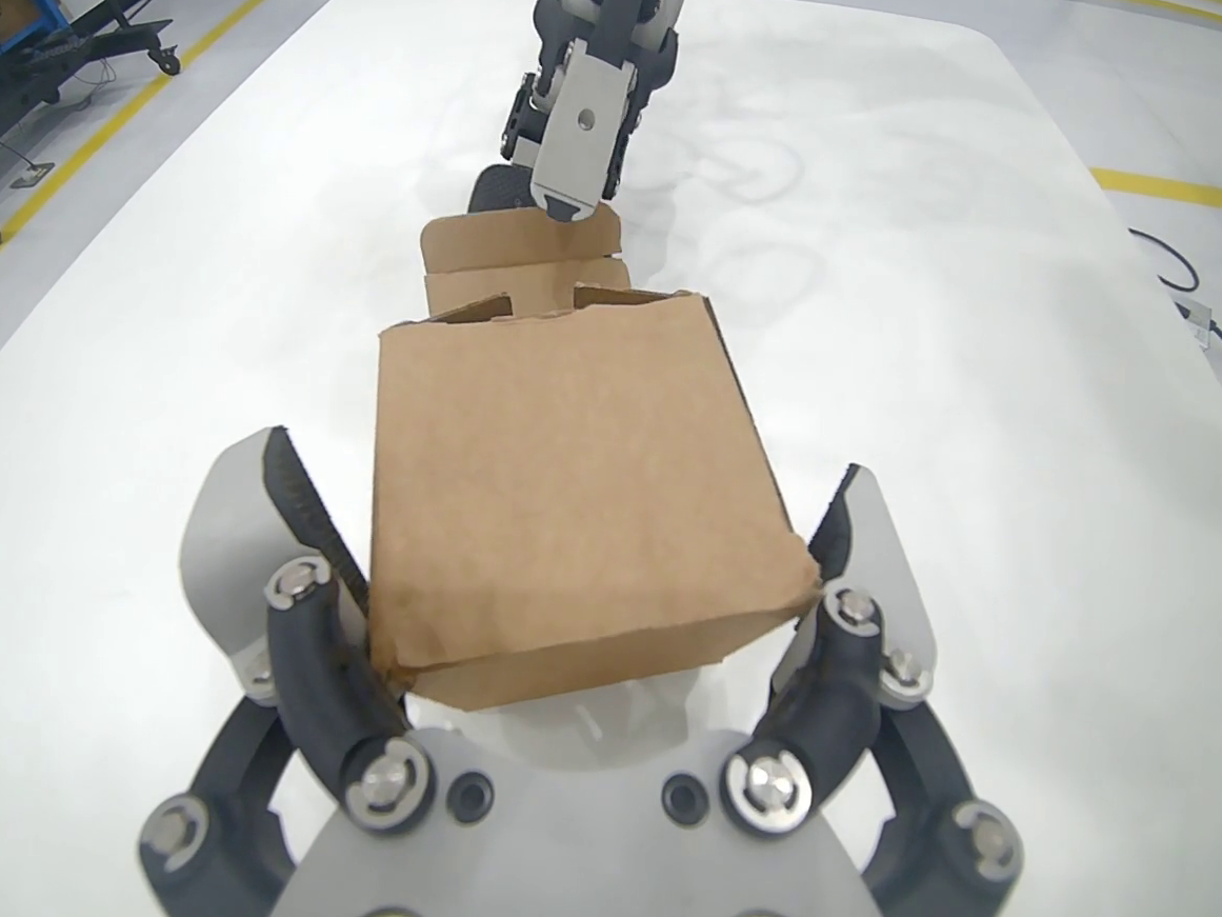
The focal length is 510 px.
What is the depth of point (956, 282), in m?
0.25
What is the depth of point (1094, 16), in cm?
182.2
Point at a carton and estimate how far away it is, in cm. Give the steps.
Pixel: (561, 471)
Endpoints: (375, 480), (748, 410)
Size in the image = √((748 - 375)² + (480 - 410)²) = 380 px
Real size ≈ 7.7 cm
Depth = focal length × real size / size in the image = 510 × 7.7 / 380 = 10.3 cm
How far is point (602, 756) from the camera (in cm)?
14.3
